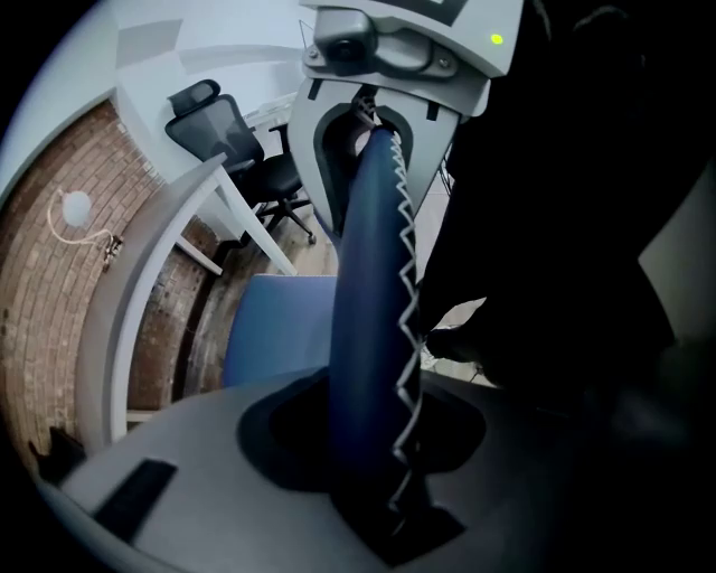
How far does the camera sit from point (x=237, y=302), in mm? Tell me briefly. Point (x=237, y=302) lies at roughly 983 mm from the camera.
Of the two, point (x=231, y=281) and point (x=317, y=143), which one is farther back? Tell me briefly. Between point (x=231, y=281) and point (x=317, y=143), the more distant from the lens is point (x=231, y=281).
Please compare point (x=224, y=253) and point (x=213, y=384) and say which is nearer to the camera. Tell me briefly. Of point (x=224, y=253) and point (x=213, y=384), the camera is closer to point (x=213, y=384).
What's the camera depth reading for point (x=207, y=271), in mm? Tell me briefly. The depth of point (x=207, y=271) is 1012 mm.
Can you tell how far point (x=435, y=226) is from the camera, in mm? Tell me briefly. The range from the camera to point (x=435, y=226) is 1077 mm.
How far from point (x=237, y=302) is point (x=207, y=271), in mm? Tell me briefly. Going straight from point (x=207, y=271) to point (x=237, y=302) covers 393 mm.
